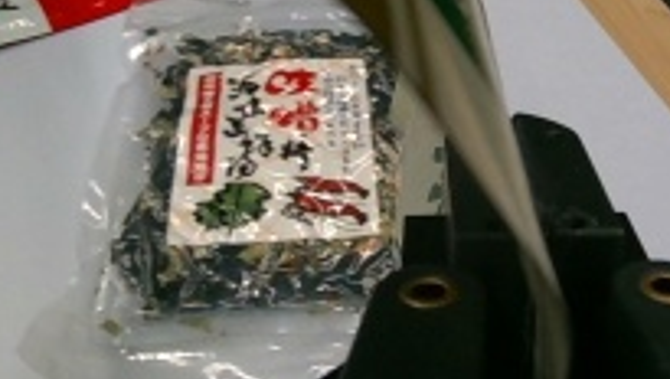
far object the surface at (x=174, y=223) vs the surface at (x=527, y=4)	surface at (x=527, y=4)
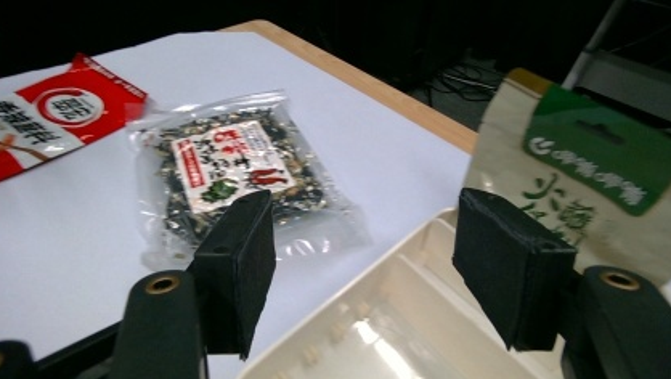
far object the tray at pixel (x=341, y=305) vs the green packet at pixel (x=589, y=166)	tray
